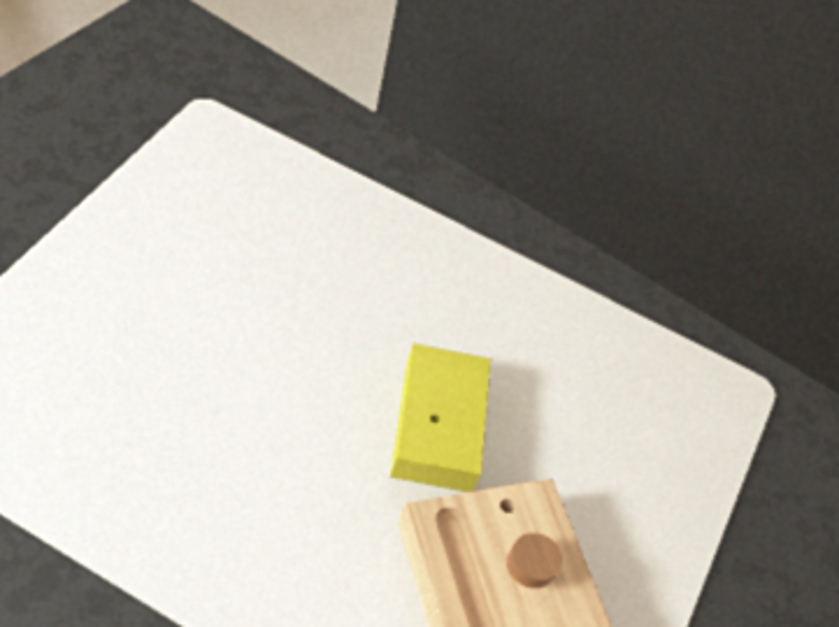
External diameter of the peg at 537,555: 2 cm
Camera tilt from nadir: 40°
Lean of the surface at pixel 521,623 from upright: 90°
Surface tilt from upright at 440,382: 90°
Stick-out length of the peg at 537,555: 1 cm
